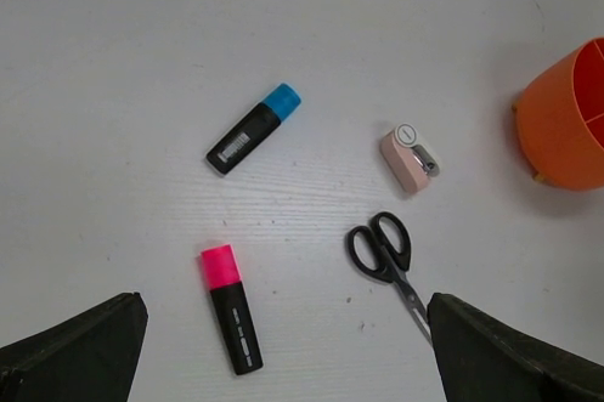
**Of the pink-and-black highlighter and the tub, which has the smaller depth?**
the pink-and-black highlighter

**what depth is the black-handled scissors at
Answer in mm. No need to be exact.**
447 millimeters

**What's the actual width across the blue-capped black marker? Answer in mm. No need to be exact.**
26 millimeters

